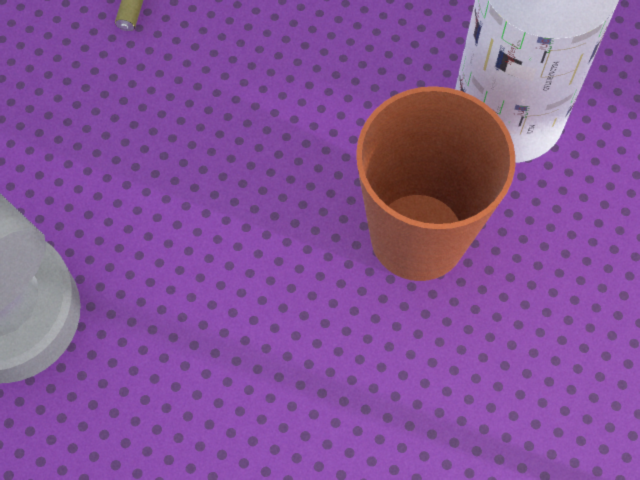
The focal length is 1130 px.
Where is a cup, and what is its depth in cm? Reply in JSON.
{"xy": [431, 177], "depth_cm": 70.9}
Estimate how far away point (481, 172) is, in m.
0.666
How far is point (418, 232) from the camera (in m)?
0.610
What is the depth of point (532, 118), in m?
0.687
